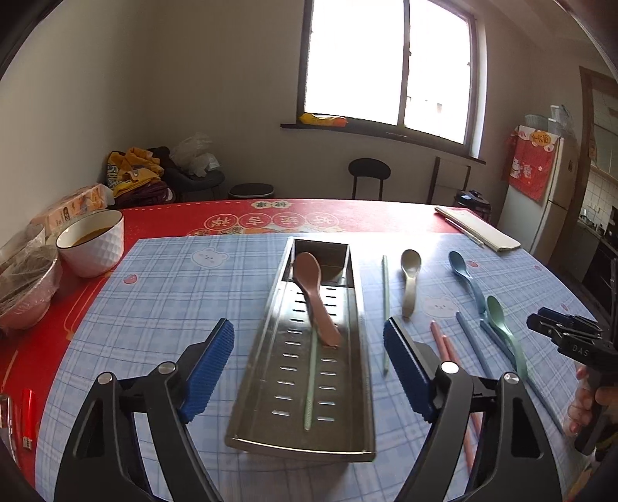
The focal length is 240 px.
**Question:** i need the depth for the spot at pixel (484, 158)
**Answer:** Roughly 137.7 centimetres.

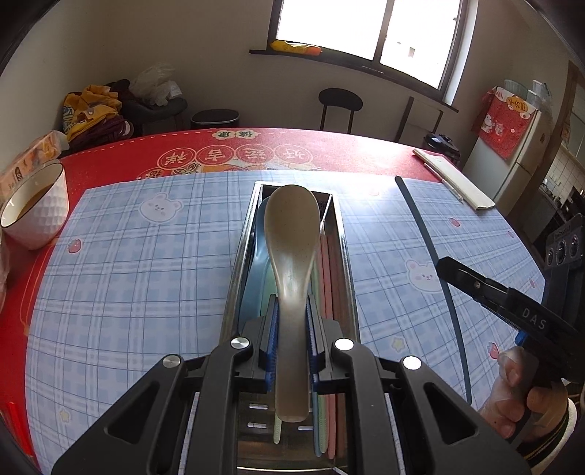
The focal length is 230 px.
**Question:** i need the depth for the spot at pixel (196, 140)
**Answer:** Roughly 40.0 centimetres.

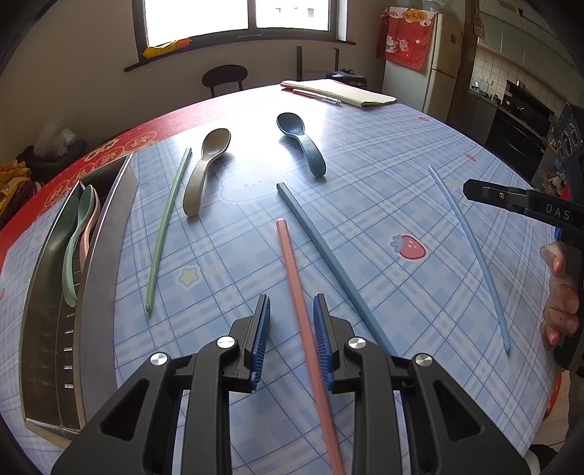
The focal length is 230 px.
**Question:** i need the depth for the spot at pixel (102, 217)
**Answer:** Roughly 12.9 centimetres.

